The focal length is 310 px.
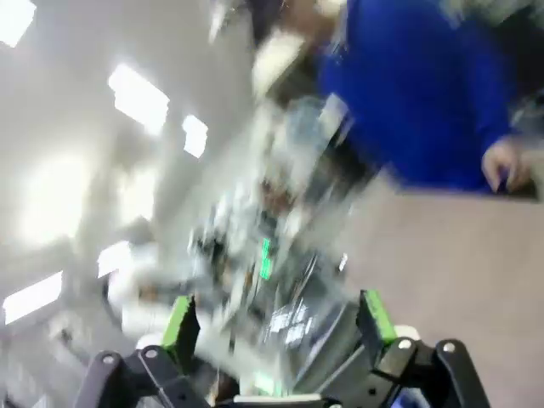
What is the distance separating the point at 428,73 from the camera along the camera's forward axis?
0.594 meters

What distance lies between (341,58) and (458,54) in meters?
0.306

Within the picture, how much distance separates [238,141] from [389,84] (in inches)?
210.40

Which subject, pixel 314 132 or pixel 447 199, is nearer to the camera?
pixel 447 199

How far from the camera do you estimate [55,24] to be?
4.144 feet

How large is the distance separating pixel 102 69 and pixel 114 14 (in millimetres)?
458

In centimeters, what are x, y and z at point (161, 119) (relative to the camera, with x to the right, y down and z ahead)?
(-121.2, -100.9, 313.8)

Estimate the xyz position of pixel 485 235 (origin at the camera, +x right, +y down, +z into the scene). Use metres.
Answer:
(0.370, 0.044, 0.437)

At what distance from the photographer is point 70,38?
4.790ft

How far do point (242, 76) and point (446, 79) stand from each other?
12.976ft

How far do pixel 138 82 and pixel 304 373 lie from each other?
2.703 m

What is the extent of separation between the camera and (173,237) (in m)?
5.668

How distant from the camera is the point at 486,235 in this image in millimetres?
433

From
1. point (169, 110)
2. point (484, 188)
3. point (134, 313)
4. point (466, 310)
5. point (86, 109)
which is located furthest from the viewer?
point (169, 110)

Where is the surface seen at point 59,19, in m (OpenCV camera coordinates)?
(-1.288, -1.161, 1.266)

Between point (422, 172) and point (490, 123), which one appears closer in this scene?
point (490, 123)

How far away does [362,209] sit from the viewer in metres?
1.160

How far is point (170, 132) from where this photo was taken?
347.6 cm

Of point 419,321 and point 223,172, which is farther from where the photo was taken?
point 223,172

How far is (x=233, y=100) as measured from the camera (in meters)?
4.410

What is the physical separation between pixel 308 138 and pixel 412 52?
147.36 inches

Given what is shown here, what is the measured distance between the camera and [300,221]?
8.030ft

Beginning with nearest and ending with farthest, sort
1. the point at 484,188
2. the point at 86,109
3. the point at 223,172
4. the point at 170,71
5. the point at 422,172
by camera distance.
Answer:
1. the point at 484,188
2. the point at 422,172
3. the point at 86,109
4. the point at 170,71
5. the point at 223,172
